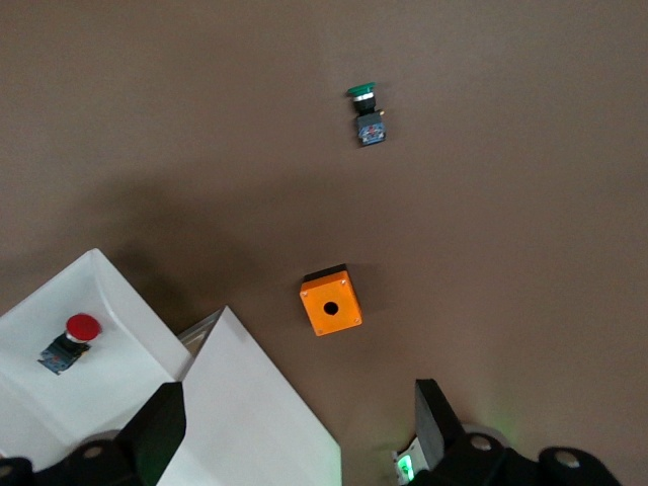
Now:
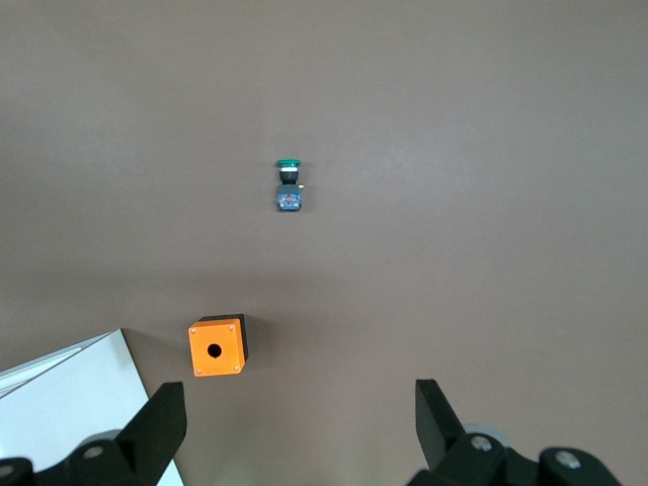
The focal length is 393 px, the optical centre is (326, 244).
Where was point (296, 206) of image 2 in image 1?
[380, 137]
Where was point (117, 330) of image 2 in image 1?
[226, 308]
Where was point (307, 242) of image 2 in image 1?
[399, 174]
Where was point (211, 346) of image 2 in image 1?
[326, 305]
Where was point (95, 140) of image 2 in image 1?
[144, 118]
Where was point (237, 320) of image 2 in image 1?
[345, 273]
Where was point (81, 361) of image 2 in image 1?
[211, 348]
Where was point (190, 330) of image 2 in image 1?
[302, 294]
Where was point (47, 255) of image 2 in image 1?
[136, 250]
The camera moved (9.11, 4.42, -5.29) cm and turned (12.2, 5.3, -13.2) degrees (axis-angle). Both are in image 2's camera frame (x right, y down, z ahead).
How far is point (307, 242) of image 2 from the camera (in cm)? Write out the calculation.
Same point in image 1: (399, 174)
Lens distortion: small
Corrected for the turn = (399, 174) rotated by (-12.2, -5.3, 13.2) degrees = (366, 272)
Disparity in x = 366 - 307 = 59 px
Pixels from centre = 366 - 326 = 40 px
Depth = (focal length · move right - pixels from centre · move ahead) / disparity = (393 · 9.11 - 40 · (-5.29)) / 59 = (3580.23 - (-211.6)) / 59 = 3791.83 / 59 = 64.3 cm
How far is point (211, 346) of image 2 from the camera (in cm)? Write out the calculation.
Same point in image 1: (326, 305)
Lens distortion: small
Corrected for the turn = (326, 305) rotated by (-12.2, -5.3, 13.2) degrees = (264, 389)
Disparity in x = 264 - 211 = 53 px
Pixels from centre = 264 - 326 = -62 px
Depth = (focal length · move right - pixels from centre · move ahead) / disparity = (393 · 9.11 - (-62) · (-5.29)) / 53 = (3580.23 - 327.98) / 53 = 3252.25 / 53 = 61.4 cm
